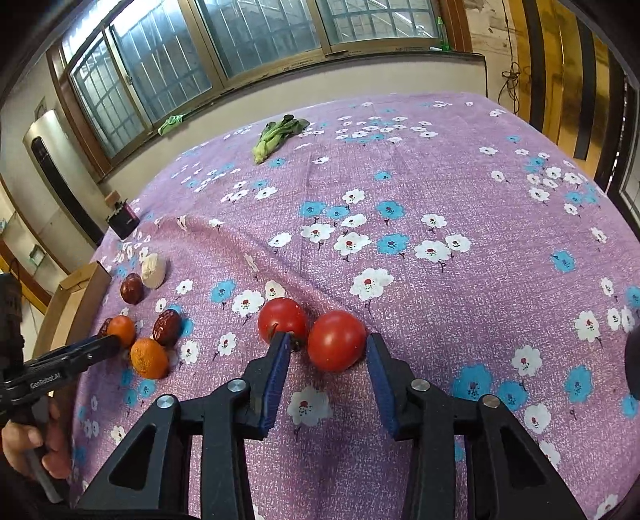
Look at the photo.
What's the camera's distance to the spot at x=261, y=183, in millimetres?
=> Approximately 291 millimeters.
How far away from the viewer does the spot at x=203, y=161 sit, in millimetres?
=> That's 470 millimeters.
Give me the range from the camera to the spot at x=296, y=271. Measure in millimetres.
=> Maybe 180 millimeters.
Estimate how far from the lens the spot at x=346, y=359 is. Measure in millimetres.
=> Maybe 115 millimeters.
